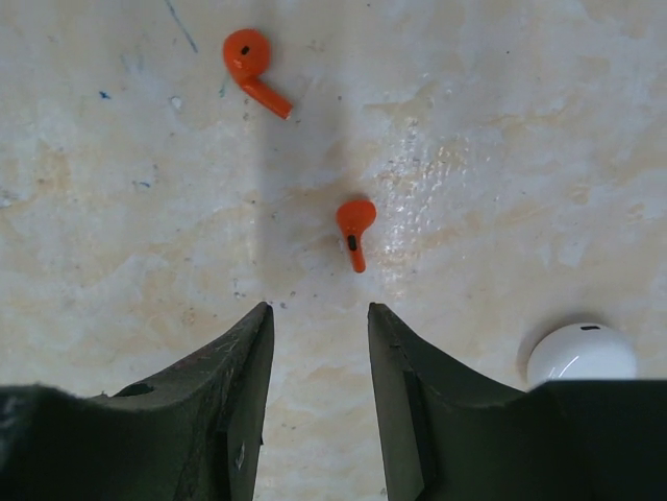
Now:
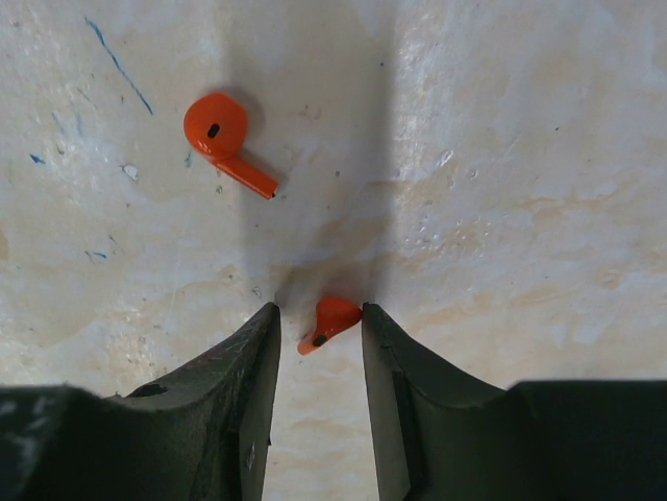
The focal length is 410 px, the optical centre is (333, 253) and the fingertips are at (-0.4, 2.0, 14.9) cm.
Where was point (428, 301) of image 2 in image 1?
[424, 222]
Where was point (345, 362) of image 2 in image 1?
[356, 294]
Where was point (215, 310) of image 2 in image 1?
[239, 239]
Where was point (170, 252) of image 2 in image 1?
[203, 179]
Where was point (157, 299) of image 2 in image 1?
[190, 228]
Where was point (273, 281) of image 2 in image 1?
[290, 205]
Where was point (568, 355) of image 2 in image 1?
[557, 280]
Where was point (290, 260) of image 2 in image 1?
[303, 183]
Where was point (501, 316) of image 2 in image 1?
[491, 237]
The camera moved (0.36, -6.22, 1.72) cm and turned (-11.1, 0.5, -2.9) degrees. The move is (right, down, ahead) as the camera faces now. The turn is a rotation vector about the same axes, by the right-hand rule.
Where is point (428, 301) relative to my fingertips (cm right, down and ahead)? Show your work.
Match in image 1: (424, 222)
Lens distortion: small
Without the rotation = (424, 222) rotated by (11.1, -0.5, 2.9) degrees = (427, 145)
Disparity in y = 145 - 301 = -156 px
Pixels from centre = 145 - 253 = -108 px
Depth = (focal length · move down - pixels from centre · move ahead) / disparity = (410 · (-6.22) - (-108) · 1.72) / (-156) = (-2550.2 - (-185.76)) / (-156) = -2364.44 / (-156) = 15.2 cm
Right of the camera = (x - centre x) · depth / focal length = (428 - 333) · 15.2 / 410 = 3.5 cm
Down from the camera = (y - centre y) · depth / focal length = (301 - 253) · 15.2 / 410 = 1.8 cm
From the fingertips = (right, down, depth) - fingertips = (3.5, 1.8, 15.2) - (-0.4, 2.0, 14.9) = (3.9, -0.2, 0.3) cm
Between the fingers? maybe
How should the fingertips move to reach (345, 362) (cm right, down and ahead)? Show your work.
Match in image 1: (356, 294)
Lens distortion: small
Without the rotation = (356, 294) rotated by (11.1, -0.5, 2.9) degrees = (352, 215)
Disparity in y = 215 - 362 = -147 px
Pixels from centre = 215 - 253 = -38 px
Depth = (focal length · move down - pixels from centre · move ahead) / disparity = (410 · (-6.22) - (-38) · 1.72) / (-147) = (-2550.2 - (-65.36)) / (-147) = -2484.84 / (-147) = 16.9 cm
Right of the camera = (x - centre x) · depth / focal length = (345 - 333) · 16.9 / 410 = 0.5 cm
Down from the camera = (y - centre y) · depth / focal length = (362 - 253) · 16.9 / 410 = 4.5 cm
From the fingertips = (right, down, depth) - fingertips = (0.5, 4.5, 16.9) - (-0.4, 2.0, 14.9) = (0.9, 2.5, 2.0) cm
Between the fingers? no
